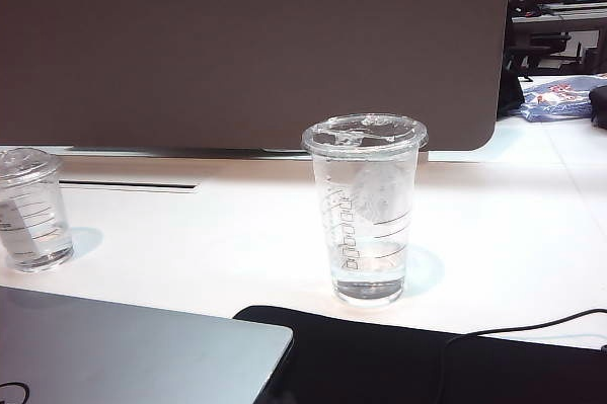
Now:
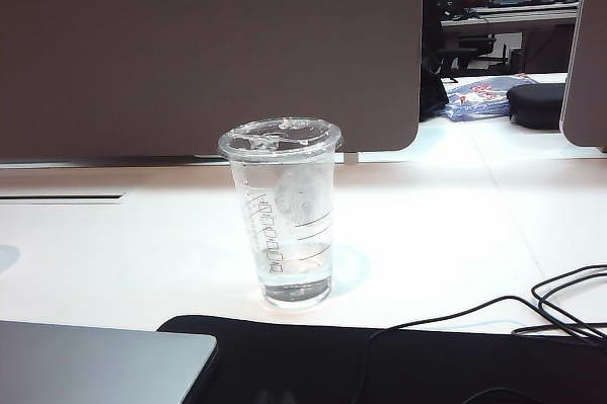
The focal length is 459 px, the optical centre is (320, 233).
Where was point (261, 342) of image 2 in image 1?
[335, 338]
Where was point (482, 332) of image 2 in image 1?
[569, 345]
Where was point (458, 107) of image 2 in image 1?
[535, 107]
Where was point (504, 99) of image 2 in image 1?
[585, 100]
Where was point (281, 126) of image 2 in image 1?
[363, 122]
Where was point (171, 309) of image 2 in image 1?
[245, 298]
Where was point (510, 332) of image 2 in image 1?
[599, 348]
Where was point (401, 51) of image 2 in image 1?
[482, 47]
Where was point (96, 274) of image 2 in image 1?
[174, 260]
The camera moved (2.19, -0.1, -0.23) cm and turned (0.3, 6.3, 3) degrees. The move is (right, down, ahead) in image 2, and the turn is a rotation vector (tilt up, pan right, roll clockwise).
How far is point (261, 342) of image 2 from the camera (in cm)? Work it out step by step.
In image 1: (335, 338)
Lens distortion: small
With the camera's turn undone = (335, 338) rotated by (-0.3, -6.3, -3) degrees = (290, 341)
Shift in x = 290 - 261 = 29 px
Pixels from centre = 290 - 320 = -30 px
Depth = (focal length × move right - pixels from centre × move ahead) / shift = (459 × 2.19 - (-30) × (-0.23)) / 29 = (1005.21 - 6.9) / 29 = 998.31 / 29 = 34.4 cm
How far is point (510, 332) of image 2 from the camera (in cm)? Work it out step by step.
In image 1: (599, 348)
Lens distortion: small
With the camera's turn undone = (599, 348) rotated by (-0.3, -6.3, -3) degrees = (539, 331)
Shift in x = 539 - 510 = 29 px
Pixels from centre = 539 - 320 = 219 px
Depth = (focal length × move right - pixels from centre × move ahead) / shift = (459 × 2.19 - 219 × (-0.23)) / 29 = (1005.21 - (-50.37)) / 29 = 1055.58 / 29 = 36.4 cm
